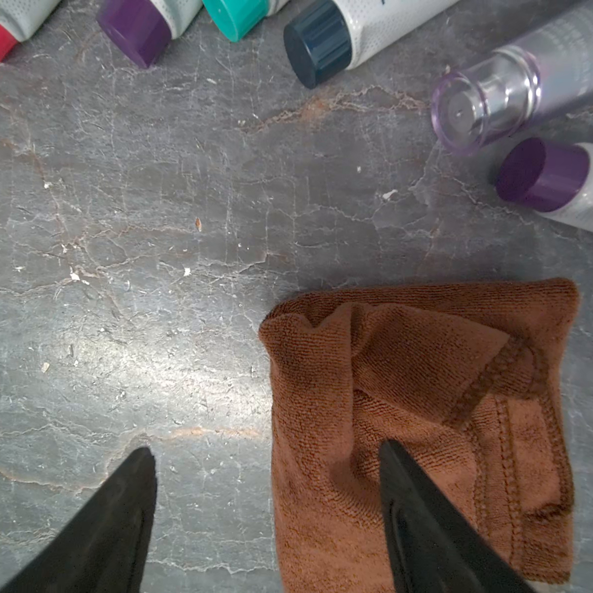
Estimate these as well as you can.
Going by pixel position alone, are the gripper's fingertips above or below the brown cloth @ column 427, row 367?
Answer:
below
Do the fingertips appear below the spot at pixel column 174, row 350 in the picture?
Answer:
yes
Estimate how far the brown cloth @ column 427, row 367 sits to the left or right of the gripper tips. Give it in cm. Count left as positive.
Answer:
-6.6
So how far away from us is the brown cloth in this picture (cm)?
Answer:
13.7
